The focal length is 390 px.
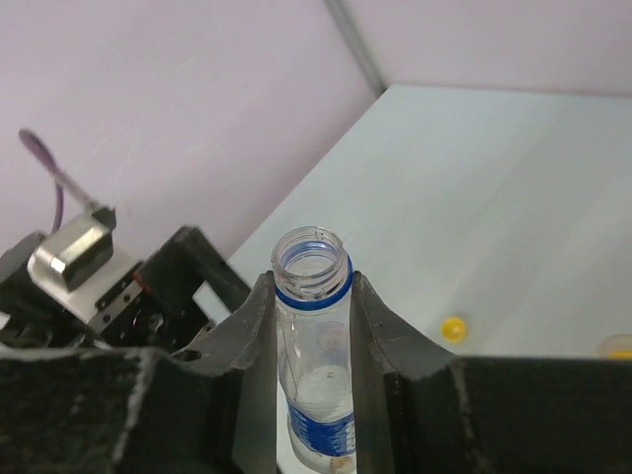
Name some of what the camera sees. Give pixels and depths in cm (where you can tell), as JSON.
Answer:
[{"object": "clear water bottle", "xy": [316, 395]}, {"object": "yellow cap", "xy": [453, 329], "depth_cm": 47.3}]

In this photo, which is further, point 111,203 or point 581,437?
point 111,203

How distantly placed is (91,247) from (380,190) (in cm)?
53.7

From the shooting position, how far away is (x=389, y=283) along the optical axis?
0.576 meters

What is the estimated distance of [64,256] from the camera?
248 millimetres

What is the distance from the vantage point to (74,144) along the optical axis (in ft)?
2.223

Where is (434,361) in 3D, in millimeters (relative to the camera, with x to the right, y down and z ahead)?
(21, 22, 70)

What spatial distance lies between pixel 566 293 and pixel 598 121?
0.279 m

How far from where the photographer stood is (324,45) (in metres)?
0.858

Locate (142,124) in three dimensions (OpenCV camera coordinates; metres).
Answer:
(-0.335, -0.216, 0.724)

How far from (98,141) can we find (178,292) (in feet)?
1.721

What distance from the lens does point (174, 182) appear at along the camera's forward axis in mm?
792

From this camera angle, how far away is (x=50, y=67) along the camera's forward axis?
62.3cm

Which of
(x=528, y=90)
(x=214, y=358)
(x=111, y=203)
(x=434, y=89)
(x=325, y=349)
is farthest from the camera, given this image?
(x=434, y=89)

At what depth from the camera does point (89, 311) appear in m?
0.271

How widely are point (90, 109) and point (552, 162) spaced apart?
75.6 cm

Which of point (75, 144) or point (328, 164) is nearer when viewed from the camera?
point (75, 144)

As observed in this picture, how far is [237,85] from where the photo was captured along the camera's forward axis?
79.1 cm
